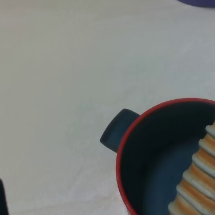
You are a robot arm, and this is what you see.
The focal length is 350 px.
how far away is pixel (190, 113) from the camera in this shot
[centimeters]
36 centimeters.

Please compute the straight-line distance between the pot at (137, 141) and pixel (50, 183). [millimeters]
109 millimeters.

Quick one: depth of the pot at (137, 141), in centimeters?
35 centimeters.

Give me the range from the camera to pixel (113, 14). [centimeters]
51 centimeters.

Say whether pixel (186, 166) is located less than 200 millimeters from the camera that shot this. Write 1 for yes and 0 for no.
0

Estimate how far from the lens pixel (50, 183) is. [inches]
15 inches.

